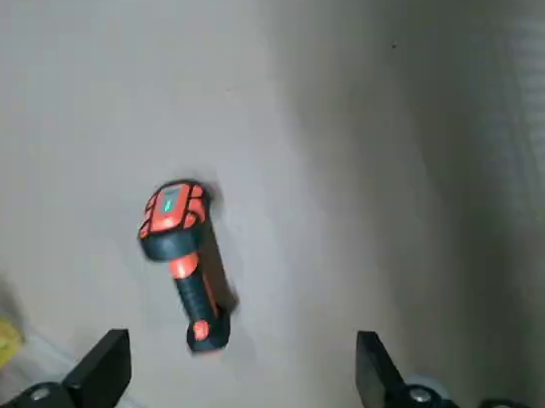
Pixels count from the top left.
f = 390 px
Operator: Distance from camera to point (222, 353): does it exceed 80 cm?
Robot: No
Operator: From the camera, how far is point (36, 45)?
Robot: 43.5 cm
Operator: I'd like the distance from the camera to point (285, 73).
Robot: 43.7 cm
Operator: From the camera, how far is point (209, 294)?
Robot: 44.1 cm
